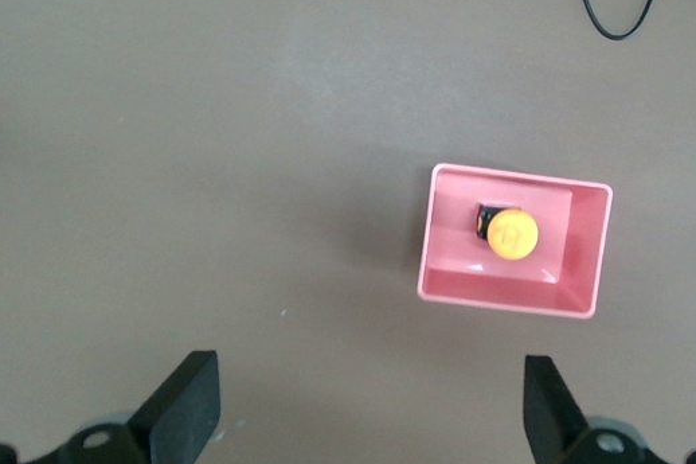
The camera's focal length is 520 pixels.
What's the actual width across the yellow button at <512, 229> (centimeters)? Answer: Roughly 3.8 cm.
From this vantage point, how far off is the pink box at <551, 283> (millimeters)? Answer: Depth: 481 mm.
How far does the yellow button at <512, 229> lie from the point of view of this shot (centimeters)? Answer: The camera is 39.6 cm from the yellow button at <512, 229>.
